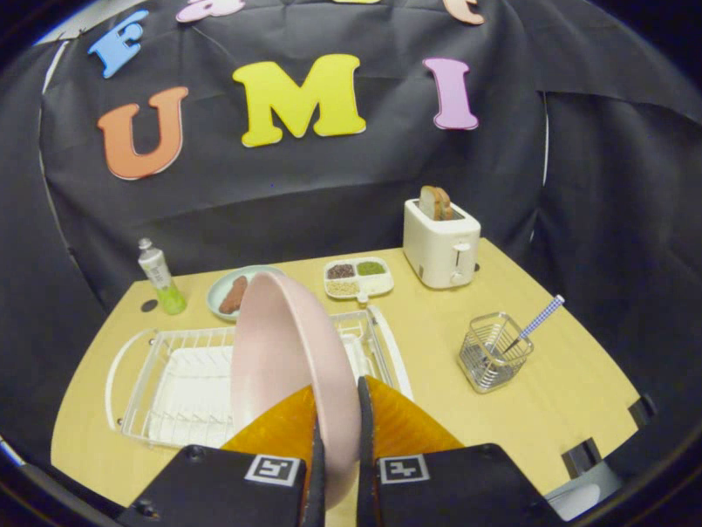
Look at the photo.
### dist the worktop @ 547,394 to the dish rack @ 165,386 in m? Roughly is fine. Format: JSON
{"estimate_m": 0.68}

### dist the point at 442,286 to the point at 299,94 in m? Roughly is fine. Format: JSON
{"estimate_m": 0.72}

### dist the point at 271,443 to the point at 536,436 in m? Roughly is fine. Format: JSON
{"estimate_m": 0.43}

### dist the point at 391,143 to the point at 448,309 in m? Roughly is fine. Format: JSON
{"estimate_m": 0.58}

### Who's farther from the camera here, the point at 536,436 or the point at 299,94? Format: JSON
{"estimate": "point at 299,94"}

### how far away is the dish rack @ 165,386 from the camera in this shot
Use m. Roughly is fine. Format: JSON
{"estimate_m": 0.39}

### Of the point at 391,143 and the worktop @ 547,394, is the latter farther from the camera? Format: JSON
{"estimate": false}

